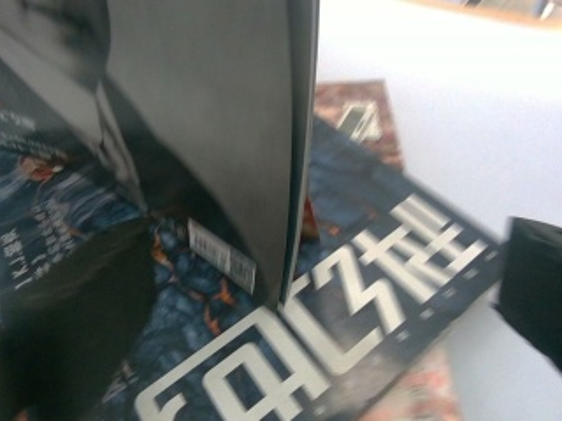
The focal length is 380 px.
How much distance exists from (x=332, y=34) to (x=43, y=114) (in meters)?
0.26

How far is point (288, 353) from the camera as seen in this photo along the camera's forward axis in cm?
13.9

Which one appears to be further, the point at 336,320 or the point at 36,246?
the point at 36,246

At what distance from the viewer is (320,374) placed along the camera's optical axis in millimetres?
133

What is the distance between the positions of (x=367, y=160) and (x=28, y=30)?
15.4cm

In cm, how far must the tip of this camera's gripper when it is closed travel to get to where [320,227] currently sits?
6.1

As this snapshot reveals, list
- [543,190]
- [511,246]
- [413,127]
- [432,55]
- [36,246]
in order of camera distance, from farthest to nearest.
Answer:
1. [432,55]
2. [413,127]
3. [543,190]
4. [36,246]
5. [511,246]

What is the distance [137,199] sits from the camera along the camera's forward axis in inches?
7.26

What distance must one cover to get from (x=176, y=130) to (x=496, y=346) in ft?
0.52

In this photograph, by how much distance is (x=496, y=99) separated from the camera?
0.27 meters

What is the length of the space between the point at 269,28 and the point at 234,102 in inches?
0.99

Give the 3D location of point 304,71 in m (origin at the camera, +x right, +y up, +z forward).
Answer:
(0.005, 0.032, 0.086)

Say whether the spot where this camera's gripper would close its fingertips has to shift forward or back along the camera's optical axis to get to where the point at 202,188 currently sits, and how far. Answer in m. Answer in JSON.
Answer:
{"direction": "forward", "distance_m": 0.029}

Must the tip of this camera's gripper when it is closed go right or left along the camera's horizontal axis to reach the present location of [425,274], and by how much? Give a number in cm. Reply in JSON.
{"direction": "right", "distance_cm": 4.7}

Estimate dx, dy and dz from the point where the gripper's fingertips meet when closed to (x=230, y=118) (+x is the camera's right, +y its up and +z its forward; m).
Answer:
(-0.027, 0.033, -0.003)

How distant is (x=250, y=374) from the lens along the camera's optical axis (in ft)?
0.45

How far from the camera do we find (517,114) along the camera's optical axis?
256mm

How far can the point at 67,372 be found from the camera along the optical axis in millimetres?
62

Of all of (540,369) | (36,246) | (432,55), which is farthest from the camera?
(432,55)

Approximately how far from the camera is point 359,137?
0.724ft

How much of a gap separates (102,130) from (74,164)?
0.174 ft

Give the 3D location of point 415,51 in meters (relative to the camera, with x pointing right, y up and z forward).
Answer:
(0.114, 0.134, 0.317)

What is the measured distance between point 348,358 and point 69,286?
0.332 ft

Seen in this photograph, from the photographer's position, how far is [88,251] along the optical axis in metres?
0.08

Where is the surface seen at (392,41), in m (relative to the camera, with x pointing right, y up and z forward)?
(0.098, 0.149, 0.332)

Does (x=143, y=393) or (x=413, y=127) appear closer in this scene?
(x=143, y=393)

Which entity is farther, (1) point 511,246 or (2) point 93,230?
(2) point 93,230
